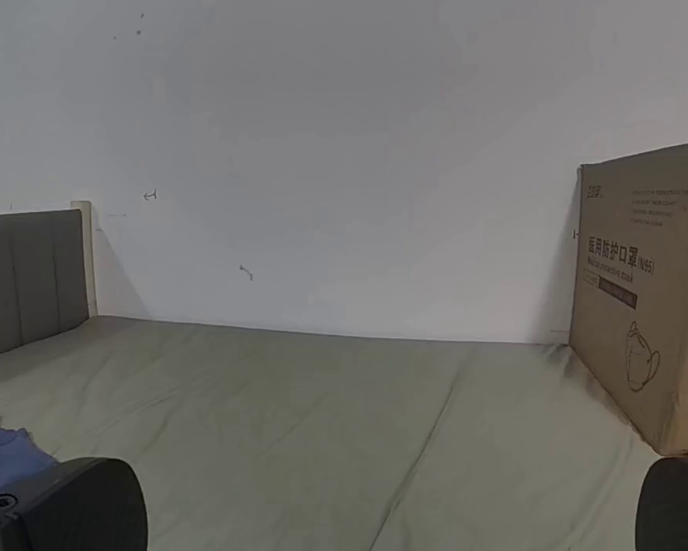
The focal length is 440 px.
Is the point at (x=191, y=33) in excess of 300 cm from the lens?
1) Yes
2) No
2

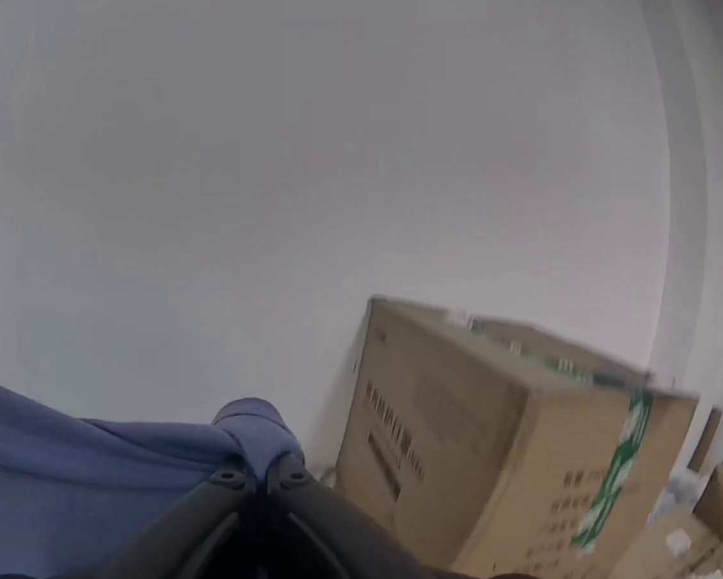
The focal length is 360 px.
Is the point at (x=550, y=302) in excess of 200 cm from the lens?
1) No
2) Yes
1

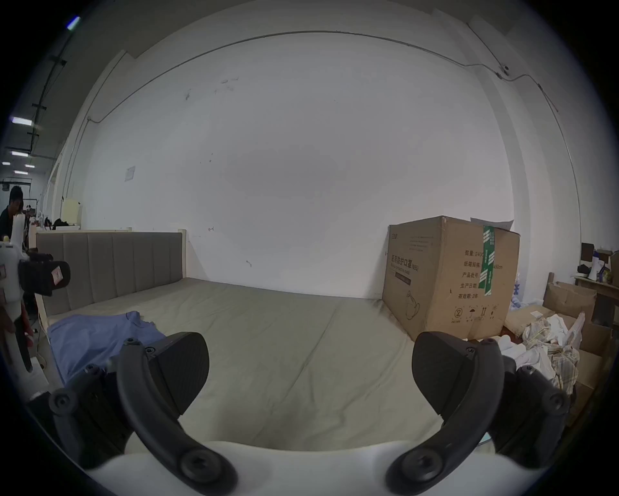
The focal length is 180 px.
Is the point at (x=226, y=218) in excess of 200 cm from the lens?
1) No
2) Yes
1

